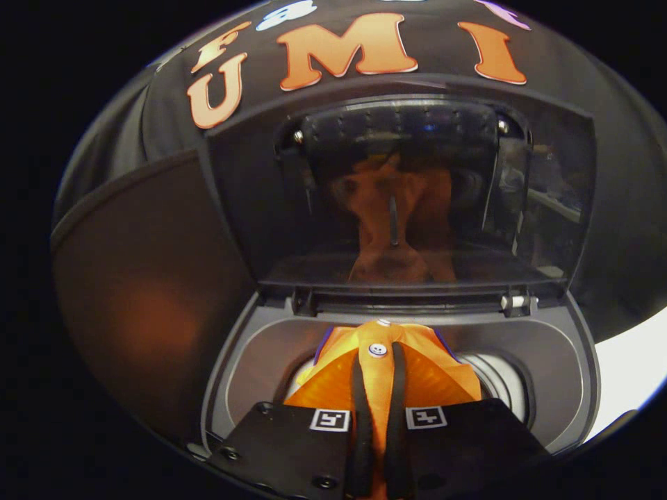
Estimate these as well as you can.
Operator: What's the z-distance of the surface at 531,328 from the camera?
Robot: about 5.7 in
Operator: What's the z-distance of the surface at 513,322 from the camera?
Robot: about 6.0 in
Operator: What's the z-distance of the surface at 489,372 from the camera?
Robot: about 6.8 in
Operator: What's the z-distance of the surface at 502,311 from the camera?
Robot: about 6.6 in
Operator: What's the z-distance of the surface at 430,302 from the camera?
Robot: about 8.2 in
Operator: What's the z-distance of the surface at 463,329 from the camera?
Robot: about 7.0 in
